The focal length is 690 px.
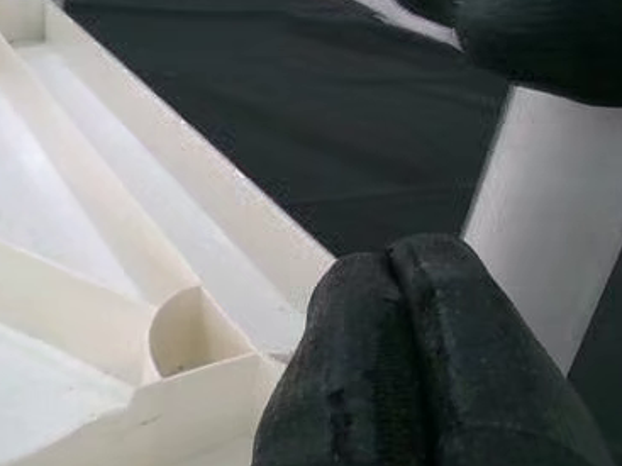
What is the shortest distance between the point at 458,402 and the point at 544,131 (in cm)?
10.1

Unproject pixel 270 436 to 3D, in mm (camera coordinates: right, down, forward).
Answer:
(-4, 20, 68)

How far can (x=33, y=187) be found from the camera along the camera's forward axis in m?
0.31

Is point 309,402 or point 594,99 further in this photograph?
point 594,99

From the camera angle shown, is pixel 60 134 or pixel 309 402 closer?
pixel 309 402

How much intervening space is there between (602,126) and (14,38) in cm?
45.7

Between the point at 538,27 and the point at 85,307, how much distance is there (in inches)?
6.72

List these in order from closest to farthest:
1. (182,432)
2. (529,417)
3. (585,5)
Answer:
1. (529,417)
2. (585,5)
3. (182,432)

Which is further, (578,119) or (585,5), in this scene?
(578,119)

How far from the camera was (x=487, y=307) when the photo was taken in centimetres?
7.2

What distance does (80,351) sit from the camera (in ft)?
0.74

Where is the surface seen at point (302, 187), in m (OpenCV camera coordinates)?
(-0.004, -0.027, 0.396)

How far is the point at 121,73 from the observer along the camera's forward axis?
1.270 ft

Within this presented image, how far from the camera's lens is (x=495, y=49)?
11.3 cm

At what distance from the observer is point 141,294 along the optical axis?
254 mm

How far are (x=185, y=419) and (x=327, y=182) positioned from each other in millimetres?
252

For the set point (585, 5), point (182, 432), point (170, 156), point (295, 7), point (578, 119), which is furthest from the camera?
point (295, 7)

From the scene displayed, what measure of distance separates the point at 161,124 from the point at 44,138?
6.0cm

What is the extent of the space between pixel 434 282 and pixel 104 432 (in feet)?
0.37

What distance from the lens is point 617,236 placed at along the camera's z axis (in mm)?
157

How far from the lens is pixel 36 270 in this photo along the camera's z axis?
234mm

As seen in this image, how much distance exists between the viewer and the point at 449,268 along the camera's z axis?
0.08 meters

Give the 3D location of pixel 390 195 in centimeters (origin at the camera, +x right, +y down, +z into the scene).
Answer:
(4.9, -2.3, 41.2)
